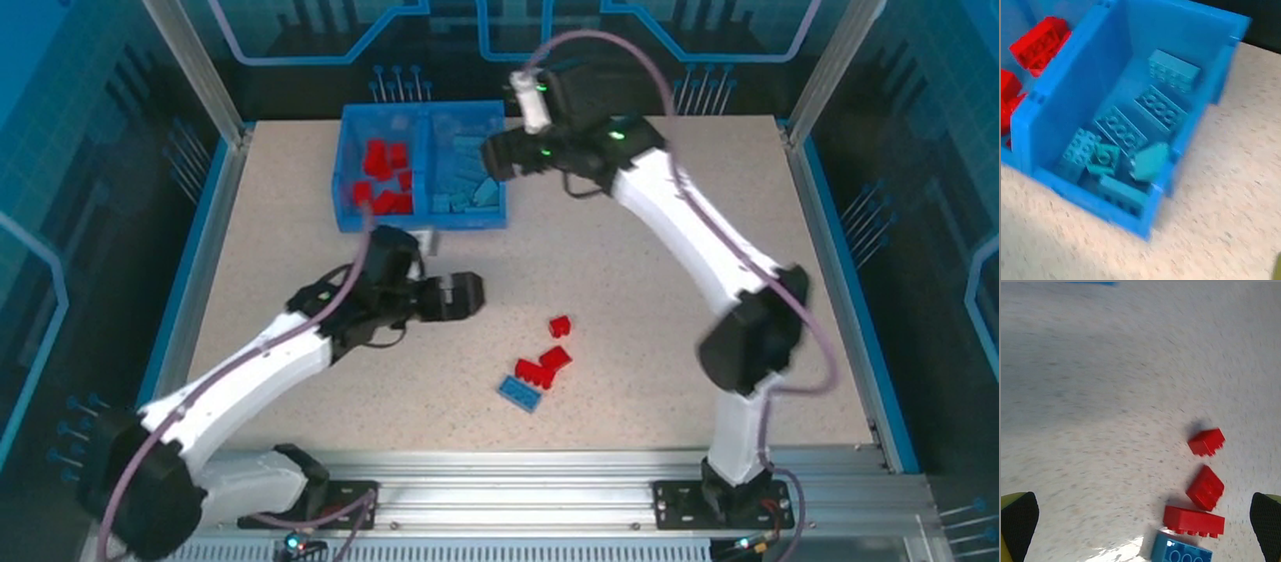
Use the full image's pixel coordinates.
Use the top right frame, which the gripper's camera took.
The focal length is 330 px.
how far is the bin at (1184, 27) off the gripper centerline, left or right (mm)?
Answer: 72 millimetres to the right
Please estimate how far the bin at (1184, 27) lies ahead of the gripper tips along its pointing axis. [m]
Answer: 0.324 metres
